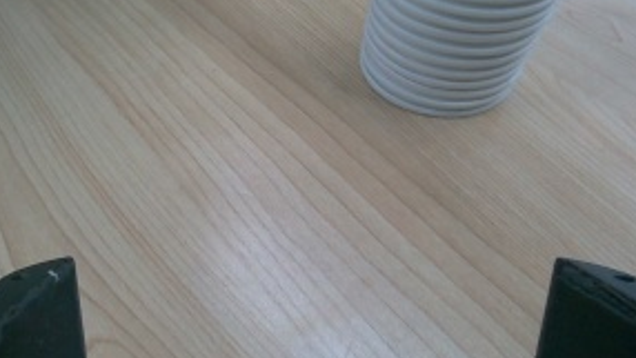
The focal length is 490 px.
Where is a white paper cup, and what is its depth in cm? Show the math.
Location: (452, 30)
Endpoints: (363, 47), (530, 47)
Apparent size = 530 - 363 = 167 px
Physical size ~ 6.6 cm
Distance from the camera = focal length * physical size / apparent size = 490 * 6.6 / 167 = 19.4 cm
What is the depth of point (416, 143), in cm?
20.3
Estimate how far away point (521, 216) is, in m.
0.18
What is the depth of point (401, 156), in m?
0.20
